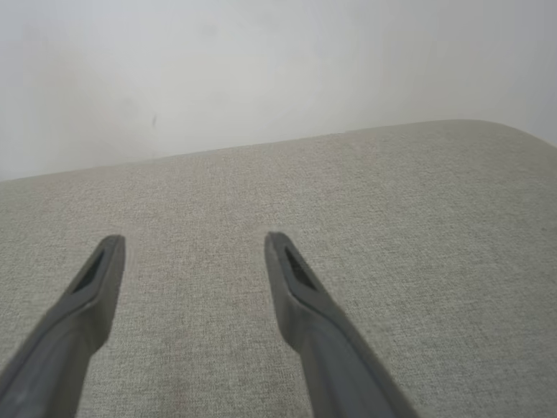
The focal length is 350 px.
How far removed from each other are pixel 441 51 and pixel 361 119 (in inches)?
5.25

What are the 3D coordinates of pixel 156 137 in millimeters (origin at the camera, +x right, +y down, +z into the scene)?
(-187, -112, 524)

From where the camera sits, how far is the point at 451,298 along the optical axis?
214 millimetres

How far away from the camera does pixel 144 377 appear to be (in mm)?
170

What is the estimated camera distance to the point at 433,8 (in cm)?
50.0

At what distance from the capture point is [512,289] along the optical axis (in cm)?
22.0

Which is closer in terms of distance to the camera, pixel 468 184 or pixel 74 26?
pixel 468 184

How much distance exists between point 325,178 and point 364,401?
0.27 metres

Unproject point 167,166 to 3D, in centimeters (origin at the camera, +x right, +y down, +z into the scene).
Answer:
(-11.8, -4.6, 36.7)

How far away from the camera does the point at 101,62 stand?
455 millimetres

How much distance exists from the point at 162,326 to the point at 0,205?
0.25 m

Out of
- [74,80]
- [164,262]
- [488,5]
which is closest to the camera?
[164,262]

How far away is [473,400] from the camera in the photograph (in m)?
0.17

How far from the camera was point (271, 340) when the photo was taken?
189 millimetres

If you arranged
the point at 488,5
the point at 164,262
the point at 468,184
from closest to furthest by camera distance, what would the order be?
the point at 164,262 < the point at 468,184 < the point at 488,5

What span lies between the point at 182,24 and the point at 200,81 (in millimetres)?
77

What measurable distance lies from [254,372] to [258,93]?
42.4 cm

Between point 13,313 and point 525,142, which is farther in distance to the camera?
point 525,142

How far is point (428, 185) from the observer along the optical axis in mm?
311

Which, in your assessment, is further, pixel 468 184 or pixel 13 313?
pixel 468 184

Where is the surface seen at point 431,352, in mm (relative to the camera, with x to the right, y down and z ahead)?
(73, 70, 188)

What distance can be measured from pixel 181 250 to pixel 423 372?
0.15 m

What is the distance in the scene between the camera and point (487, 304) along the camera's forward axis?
211 millimetres
